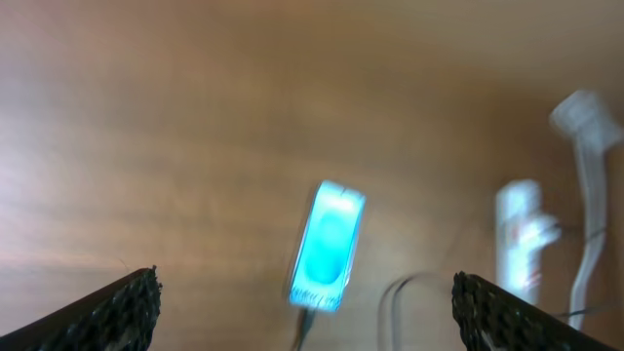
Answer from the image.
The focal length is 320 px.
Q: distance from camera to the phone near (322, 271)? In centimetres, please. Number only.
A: 39.7
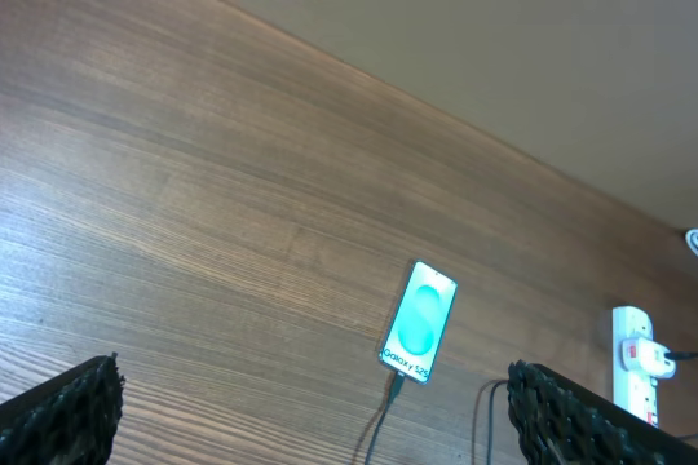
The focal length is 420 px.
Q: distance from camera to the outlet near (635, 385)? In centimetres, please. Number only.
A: 60.3
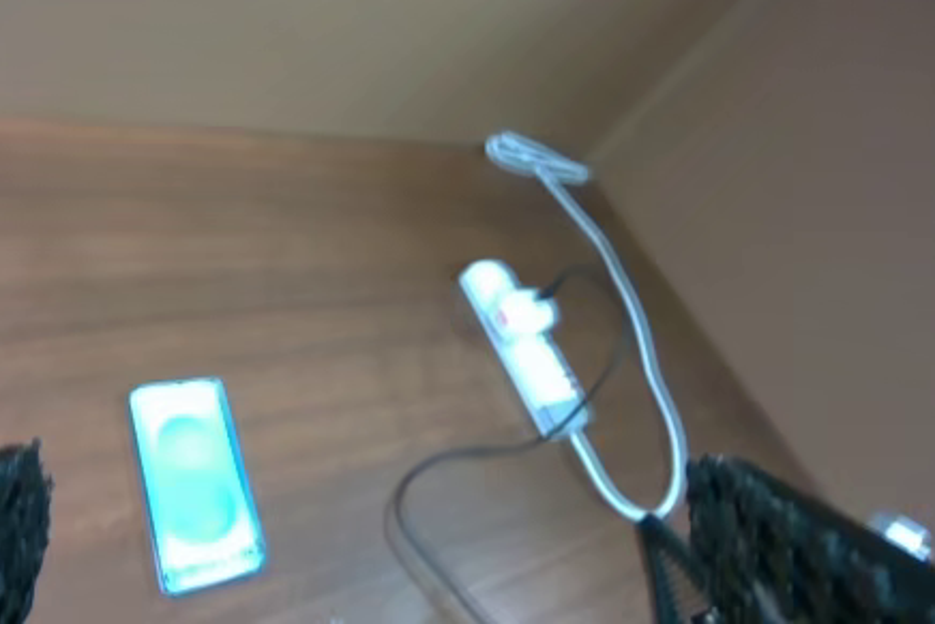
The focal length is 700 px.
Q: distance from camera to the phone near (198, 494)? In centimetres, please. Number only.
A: 48.6
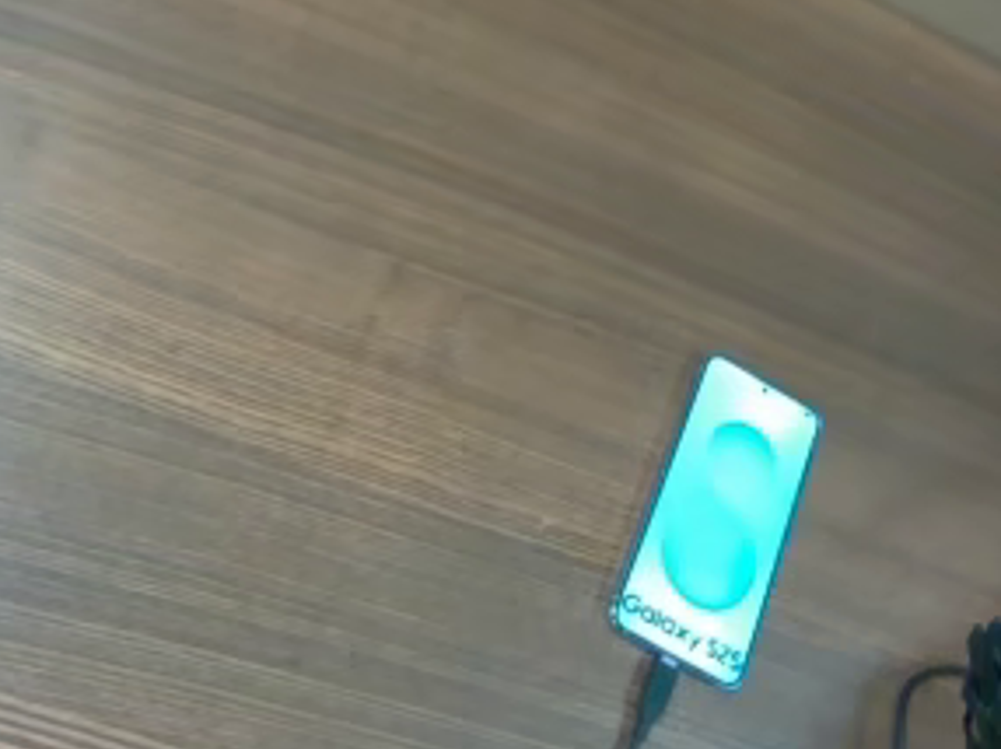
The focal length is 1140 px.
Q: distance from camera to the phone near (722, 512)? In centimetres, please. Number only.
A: 54.1
